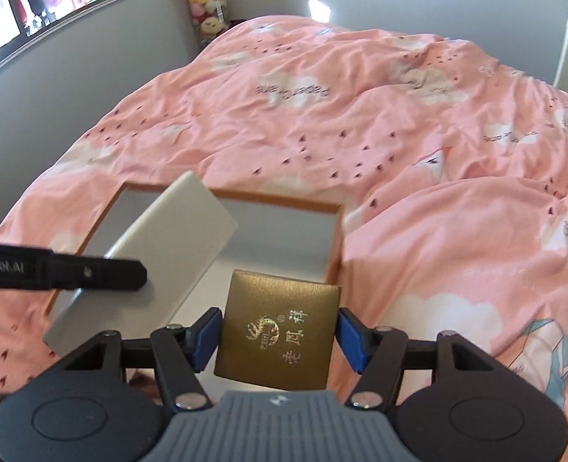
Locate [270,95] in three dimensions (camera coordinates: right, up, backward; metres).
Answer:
(-0.030, 0.312, -0.641)

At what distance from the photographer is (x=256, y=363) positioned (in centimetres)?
12.6

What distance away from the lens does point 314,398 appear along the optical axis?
0.180ft

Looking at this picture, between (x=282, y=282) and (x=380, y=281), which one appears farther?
(x=380, y=281)

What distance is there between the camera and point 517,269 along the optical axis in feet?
0.820

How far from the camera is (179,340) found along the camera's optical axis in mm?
96

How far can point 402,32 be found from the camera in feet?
5.077

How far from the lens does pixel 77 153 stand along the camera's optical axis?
0.571 meters

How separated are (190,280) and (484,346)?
0.800 ft

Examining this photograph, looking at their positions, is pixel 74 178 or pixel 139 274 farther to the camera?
pixel 74 178

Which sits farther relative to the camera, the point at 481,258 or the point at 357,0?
the point at 357,0

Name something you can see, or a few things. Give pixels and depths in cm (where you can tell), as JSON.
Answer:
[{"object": "window", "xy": [46, 10]}, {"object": "box", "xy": [336, 230], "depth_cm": 30.0}]

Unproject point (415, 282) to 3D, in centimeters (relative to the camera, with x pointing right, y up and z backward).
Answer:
(13.9, -5.4, -29.3)

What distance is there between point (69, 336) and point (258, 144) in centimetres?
44.8

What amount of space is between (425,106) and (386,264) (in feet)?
1.543

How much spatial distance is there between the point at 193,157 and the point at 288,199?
282mm

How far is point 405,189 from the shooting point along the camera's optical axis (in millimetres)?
431

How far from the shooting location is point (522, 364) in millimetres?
180
